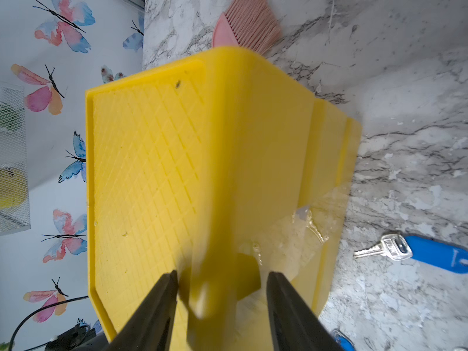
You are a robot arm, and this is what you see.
- How much should the hand move in the plane perpendicular to the gripper's axis to point right at the pink brush? No need to be exact.
- right 5 cm, up 14 cm
- In the approach direction, what's the distance between the fingertips and the blue tag at 446,256? No need to be exact.
- 7 cm
- Quick one: depth of the pink brush? No need to be exact.
- 31 cm
- Should the TCP slide left or right to align with the blue tag at 446,256?
- right
